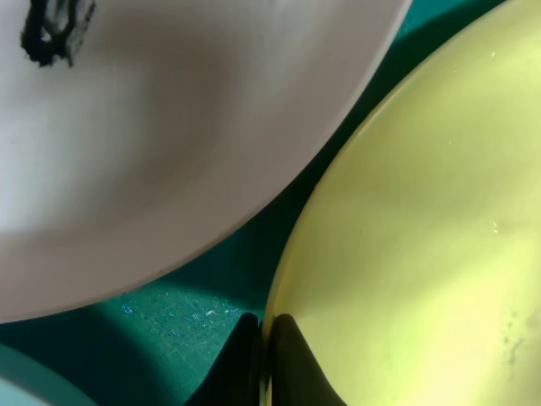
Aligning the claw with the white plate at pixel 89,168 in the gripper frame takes 0.039 meters to the left and 0.043 meters up.
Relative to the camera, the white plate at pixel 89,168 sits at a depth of 0.082 meters.
